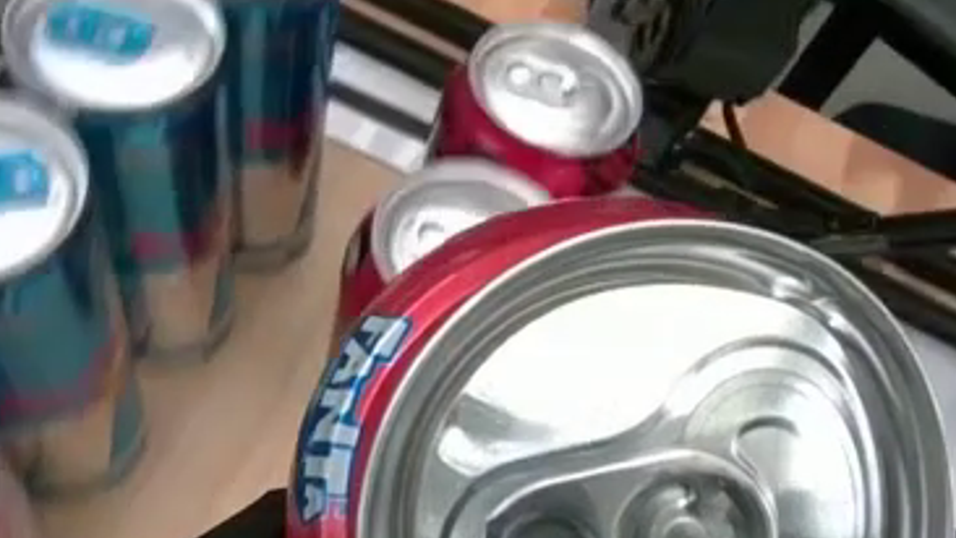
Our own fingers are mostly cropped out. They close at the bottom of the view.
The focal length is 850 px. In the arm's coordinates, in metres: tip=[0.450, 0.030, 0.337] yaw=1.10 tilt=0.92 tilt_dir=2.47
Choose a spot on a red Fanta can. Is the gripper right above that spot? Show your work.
Red Fanta can: at (649, 500)
Where the gripper would land: (550, 523)
Error right in the picture ≈ -0.005 m, ignoring height (the point only appears right of the landing spot because of the viewpoint)
Error up in the picture ≈ -0.013 m, ignoring height (the point only appears above the landing spot because of the viewpoint)
Picture right, in the arm's axes = (cos(yaw), sin(yaw)) = (cos(1.10), sin(1.10)) = (0.454, 0.891)
Picture up, in the arm's axes = (-sin(yaw), cos(yaw)) = (-0.891, 0.454)
Move = error right × picture right + error up × picture up = -0.005 × (0.454, 0.891) + (-0.013) × (-0.891, 0.454) = (0.009, -0.010) m
New position = tip + move = (0.450, 0.030) + (0.009, -0.010) = (0.459, 0.020) m
Distance to move = √(0.009² + (-0.010)²) = 0.013 m
Lined up (within 0.02 m)? 0.013 < 0.02, so yes
